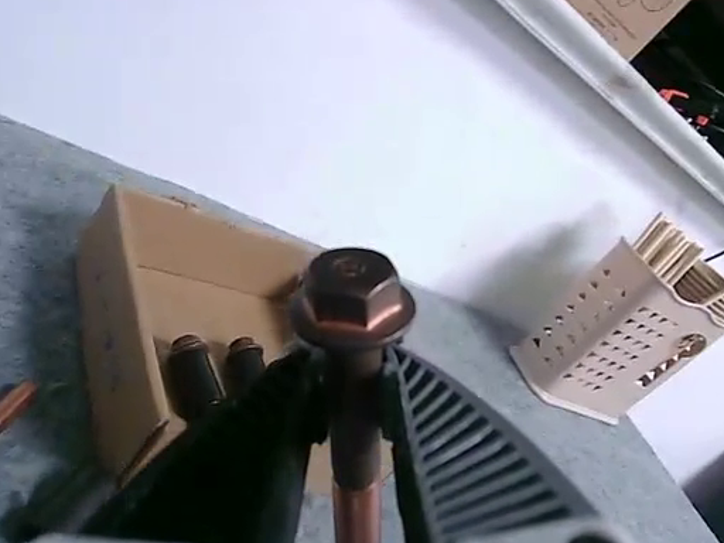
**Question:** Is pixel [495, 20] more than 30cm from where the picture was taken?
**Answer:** Yes

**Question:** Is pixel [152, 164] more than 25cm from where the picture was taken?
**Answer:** Yes

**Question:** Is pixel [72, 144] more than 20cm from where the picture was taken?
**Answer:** Yes

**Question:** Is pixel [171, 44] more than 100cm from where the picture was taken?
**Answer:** No

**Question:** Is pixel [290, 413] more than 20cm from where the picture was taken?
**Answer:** No

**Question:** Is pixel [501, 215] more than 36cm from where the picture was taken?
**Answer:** Yes

